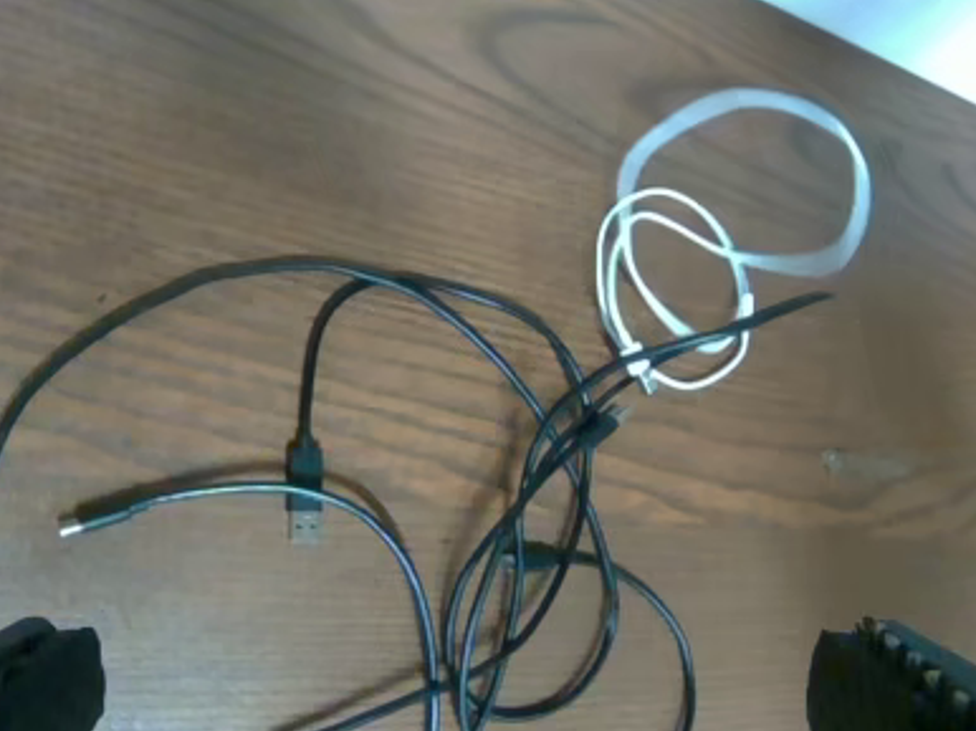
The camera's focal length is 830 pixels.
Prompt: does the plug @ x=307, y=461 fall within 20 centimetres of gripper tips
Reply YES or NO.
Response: NO

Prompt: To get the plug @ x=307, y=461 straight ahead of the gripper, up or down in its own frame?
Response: down

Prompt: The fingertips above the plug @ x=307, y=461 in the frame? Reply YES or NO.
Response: NO

